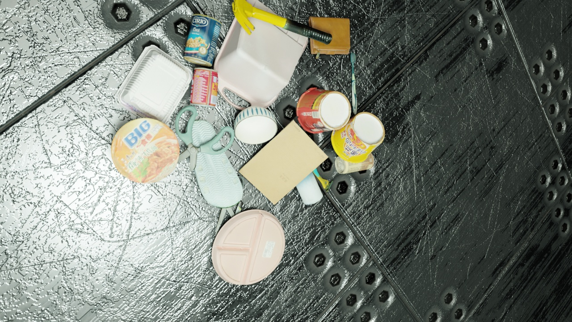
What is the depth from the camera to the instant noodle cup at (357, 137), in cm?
122.9
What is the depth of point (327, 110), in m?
1.141
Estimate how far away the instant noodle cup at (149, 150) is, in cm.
98.1
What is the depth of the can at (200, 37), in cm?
103.2
